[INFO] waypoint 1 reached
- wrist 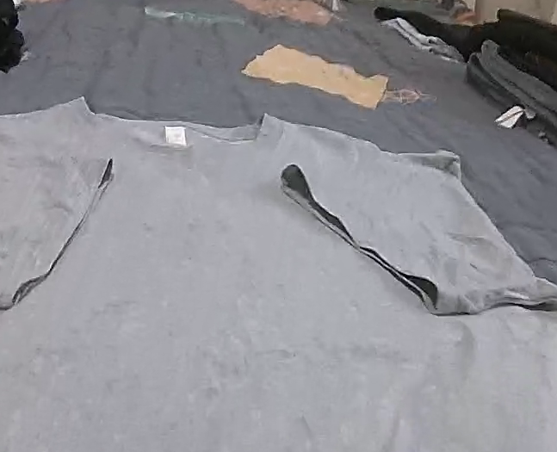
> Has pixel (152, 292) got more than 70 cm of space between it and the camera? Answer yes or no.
No
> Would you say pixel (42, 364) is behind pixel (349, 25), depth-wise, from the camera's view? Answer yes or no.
No
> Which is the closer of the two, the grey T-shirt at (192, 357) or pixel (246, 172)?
The grey T-shirt at (192, 357)
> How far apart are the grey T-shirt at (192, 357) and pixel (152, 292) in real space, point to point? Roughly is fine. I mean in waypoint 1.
6 cm
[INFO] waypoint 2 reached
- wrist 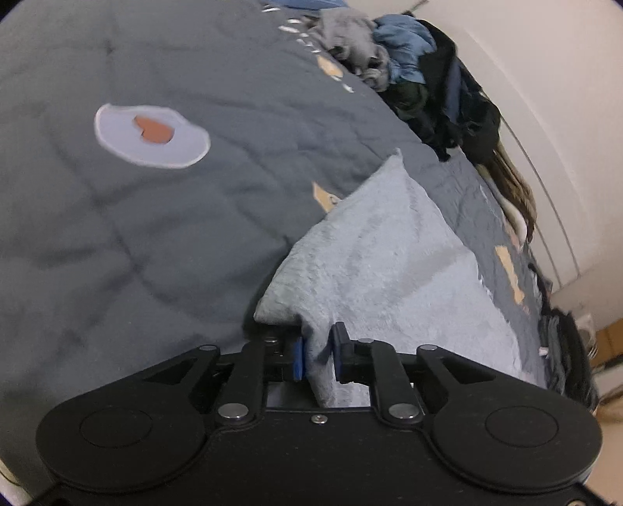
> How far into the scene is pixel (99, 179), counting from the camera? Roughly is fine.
11 cm
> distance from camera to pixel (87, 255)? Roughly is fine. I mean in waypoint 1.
37 cm
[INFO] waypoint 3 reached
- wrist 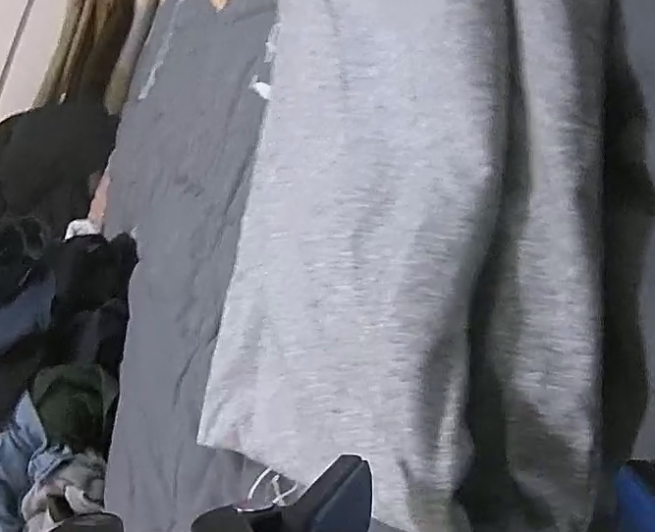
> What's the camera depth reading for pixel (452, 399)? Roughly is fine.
17 cm
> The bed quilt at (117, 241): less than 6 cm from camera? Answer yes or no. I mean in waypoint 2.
No
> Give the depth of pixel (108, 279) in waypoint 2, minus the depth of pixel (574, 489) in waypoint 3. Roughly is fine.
-6 cm
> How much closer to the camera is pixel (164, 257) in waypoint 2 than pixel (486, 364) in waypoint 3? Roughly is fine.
6 cm
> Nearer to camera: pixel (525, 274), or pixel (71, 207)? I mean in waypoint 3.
Pixel (525, 274)
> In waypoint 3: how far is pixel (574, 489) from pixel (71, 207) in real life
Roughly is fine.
142 cm
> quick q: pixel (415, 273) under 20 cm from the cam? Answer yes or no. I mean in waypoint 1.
No
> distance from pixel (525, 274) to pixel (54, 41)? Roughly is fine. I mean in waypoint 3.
176 cm
